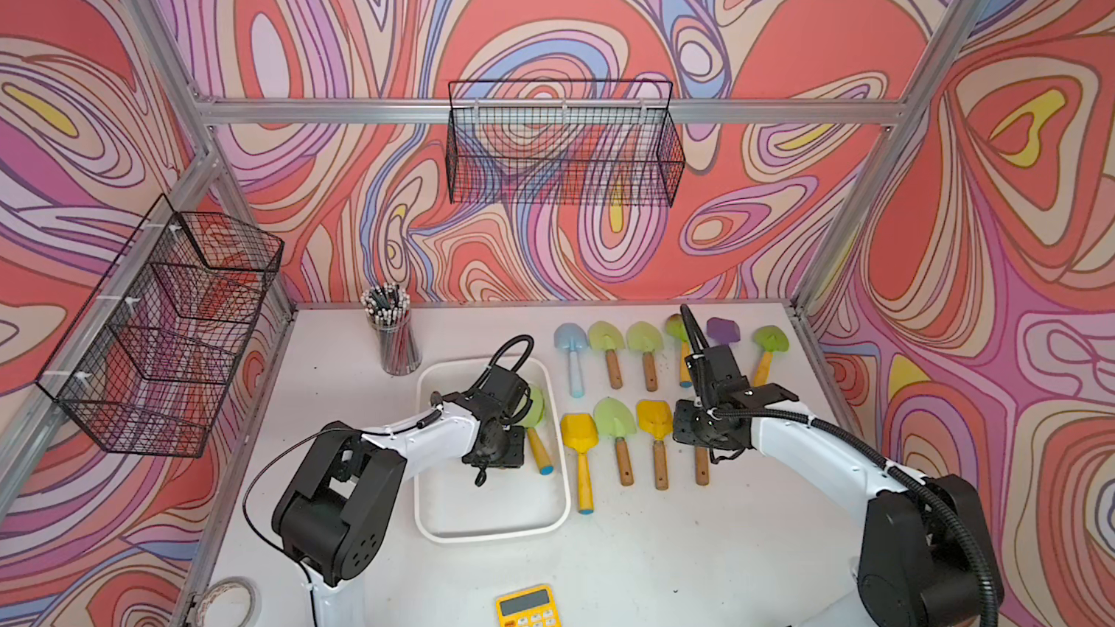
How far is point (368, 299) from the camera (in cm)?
98.9
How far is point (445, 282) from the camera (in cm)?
122.3
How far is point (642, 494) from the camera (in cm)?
94.1
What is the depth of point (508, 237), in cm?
113.9
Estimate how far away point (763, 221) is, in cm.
110.8
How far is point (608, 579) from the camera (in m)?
0.851
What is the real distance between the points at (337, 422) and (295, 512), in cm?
9.3
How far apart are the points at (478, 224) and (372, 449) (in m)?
0.673
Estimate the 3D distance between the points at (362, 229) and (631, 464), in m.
0.711
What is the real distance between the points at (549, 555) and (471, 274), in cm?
62.5
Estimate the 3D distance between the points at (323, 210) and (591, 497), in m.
0.755
